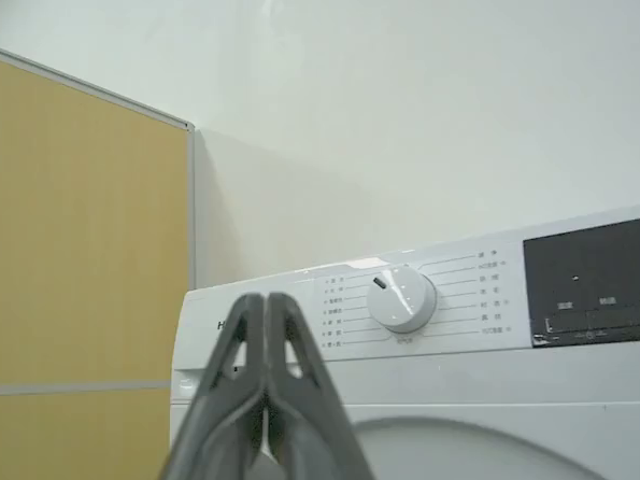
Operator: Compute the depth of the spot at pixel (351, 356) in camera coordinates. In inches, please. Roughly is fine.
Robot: ~19 inches.
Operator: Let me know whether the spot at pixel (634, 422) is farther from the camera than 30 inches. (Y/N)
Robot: N.
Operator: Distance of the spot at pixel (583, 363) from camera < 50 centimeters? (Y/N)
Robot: Y.
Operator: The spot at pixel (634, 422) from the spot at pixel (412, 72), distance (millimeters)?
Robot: ~756 millimeters.
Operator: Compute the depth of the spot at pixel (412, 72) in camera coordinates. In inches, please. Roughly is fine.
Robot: ~39 inches.
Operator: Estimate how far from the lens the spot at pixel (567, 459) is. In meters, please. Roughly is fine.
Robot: ~0.37 meters.
